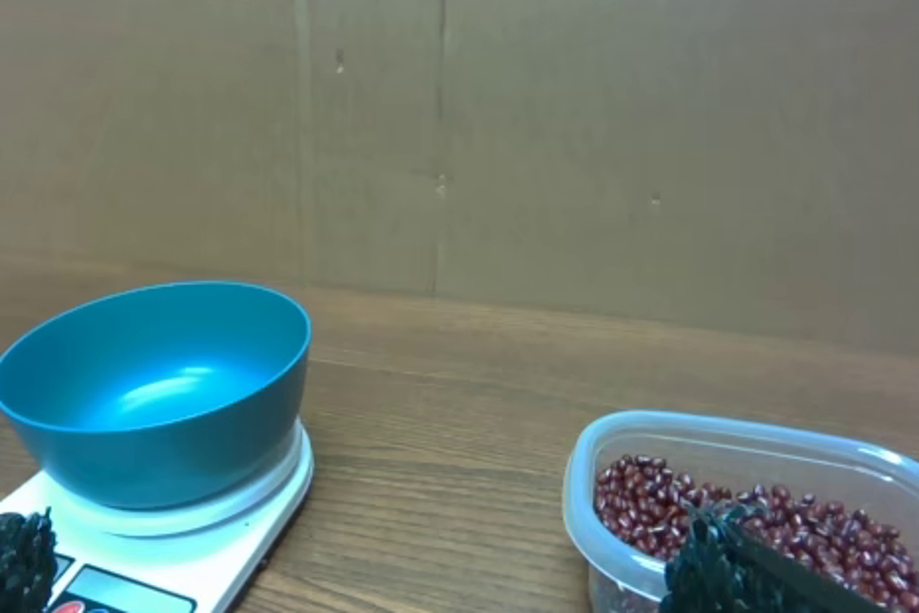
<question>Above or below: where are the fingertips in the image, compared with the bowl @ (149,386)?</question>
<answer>The fingertips appear below the bowl @ (149,386) in the image.</answer>
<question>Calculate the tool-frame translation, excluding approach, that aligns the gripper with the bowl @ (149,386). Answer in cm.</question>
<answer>Aligning the claw with the bowl @ (149,386) in gripper coordinates takes 14.7 cm to the left and 14.7 cm down.</answer>
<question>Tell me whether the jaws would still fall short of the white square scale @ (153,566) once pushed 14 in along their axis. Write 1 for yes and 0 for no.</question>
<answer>0</answer>
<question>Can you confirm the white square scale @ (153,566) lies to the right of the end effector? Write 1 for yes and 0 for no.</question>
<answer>0</answer>
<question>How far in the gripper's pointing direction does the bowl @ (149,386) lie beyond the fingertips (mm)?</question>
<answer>Something like 290 mm.</answer>
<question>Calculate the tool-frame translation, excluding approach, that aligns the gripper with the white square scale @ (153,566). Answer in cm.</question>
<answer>Go 10.7 cm to the left and 17.0 cm down.</answer>
